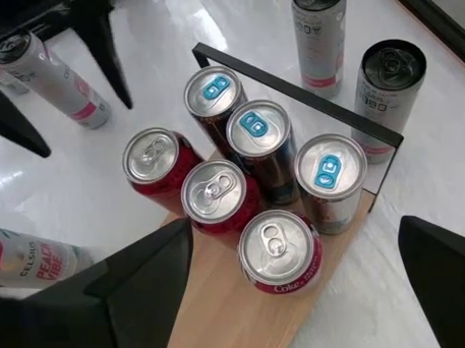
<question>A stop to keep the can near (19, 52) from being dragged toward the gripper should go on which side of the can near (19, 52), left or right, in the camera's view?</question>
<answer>Right</answer>
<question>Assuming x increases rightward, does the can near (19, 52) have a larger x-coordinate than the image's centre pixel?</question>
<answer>No</answer>
